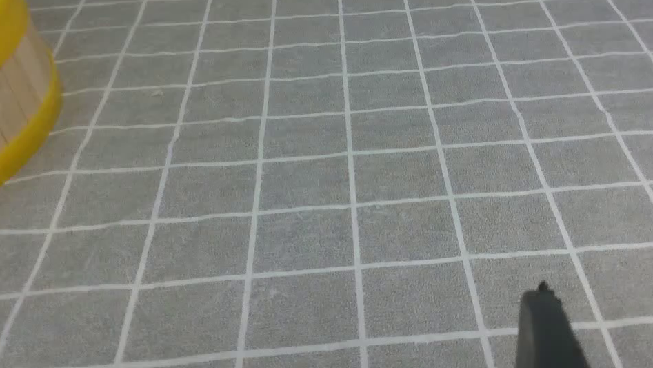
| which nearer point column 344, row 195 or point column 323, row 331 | point column 323, row 331 |
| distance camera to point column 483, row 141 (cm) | 33.6 |
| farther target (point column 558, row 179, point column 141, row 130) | point column 141, row 130 |
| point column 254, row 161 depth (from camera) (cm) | 34.1 |
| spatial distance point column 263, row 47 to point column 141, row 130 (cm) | 10.5 |
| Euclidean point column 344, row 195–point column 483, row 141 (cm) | 8.5 |
